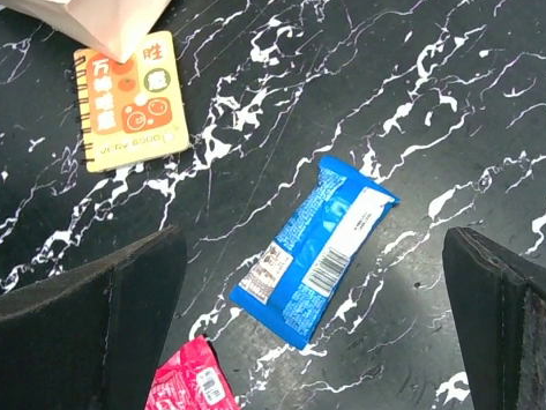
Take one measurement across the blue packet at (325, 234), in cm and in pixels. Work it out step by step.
Actual size: about 12.7 cm
Edges: (264, 325), (365, 176)
Size in pixels = sqrt((365 - 264)^2 + (325 - 176)^2) = 180 px
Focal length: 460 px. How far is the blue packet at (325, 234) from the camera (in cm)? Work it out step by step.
Depth = focal length * actual size / size in pixels = 460 * 12.7 / 180 = 32.5 cm
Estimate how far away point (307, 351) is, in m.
0.317
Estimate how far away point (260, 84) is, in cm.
35.7
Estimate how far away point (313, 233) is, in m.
0.308
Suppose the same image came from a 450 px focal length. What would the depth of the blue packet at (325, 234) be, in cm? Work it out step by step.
Depth = focal length * actual size / size in pixels = 450 * 12.7 / 180 = 31.8 cm
